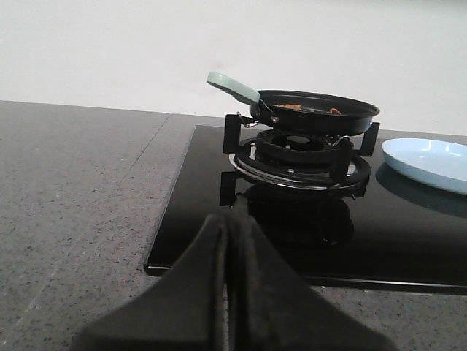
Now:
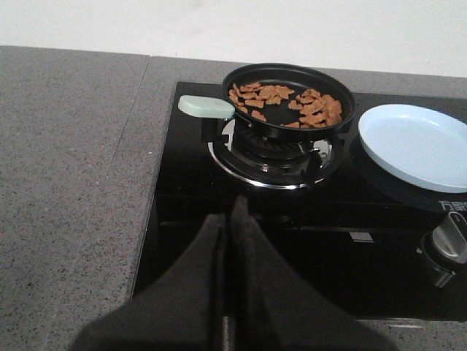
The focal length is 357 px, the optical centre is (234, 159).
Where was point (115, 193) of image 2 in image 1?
[132, 188]
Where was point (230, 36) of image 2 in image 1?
hidden
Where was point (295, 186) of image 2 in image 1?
[323, 188]
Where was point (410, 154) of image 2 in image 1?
[440, 172]
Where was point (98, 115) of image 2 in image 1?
[118, 142]
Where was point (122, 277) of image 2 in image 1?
[136, 246]
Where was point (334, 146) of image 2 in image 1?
[360, 165]
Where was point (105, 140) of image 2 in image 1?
[124, 156]
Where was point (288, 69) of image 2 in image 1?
[306, 96]
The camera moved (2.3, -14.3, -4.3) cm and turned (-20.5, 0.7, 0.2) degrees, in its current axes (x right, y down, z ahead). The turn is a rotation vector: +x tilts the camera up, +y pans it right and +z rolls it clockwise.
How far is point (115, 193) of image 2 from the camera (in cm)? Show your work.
Match in image 1: (132, 188)
Lens distortion: small
With the camera's turn undone = (132, 188) rotated by (20.5, -0.7, -0.2) degrees = (123, 58)
Shift in y = 58 - 193 = -135 px
Pixels from centre = 58 - 159 = -101 px
Depth = (focal length * move down - pixels from centre * move ahead) / shift = (357 * (-14.3) - (-101) * (-4.3)) / (-135) = (-5105.1 - 434.3) / (-135) = -5539.4 / (-135) = 41.0 cm
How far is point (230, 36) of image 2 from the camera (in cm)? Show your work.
Match in image 1: hidden, so can't triangulate
Depth ~ 68.1 cm
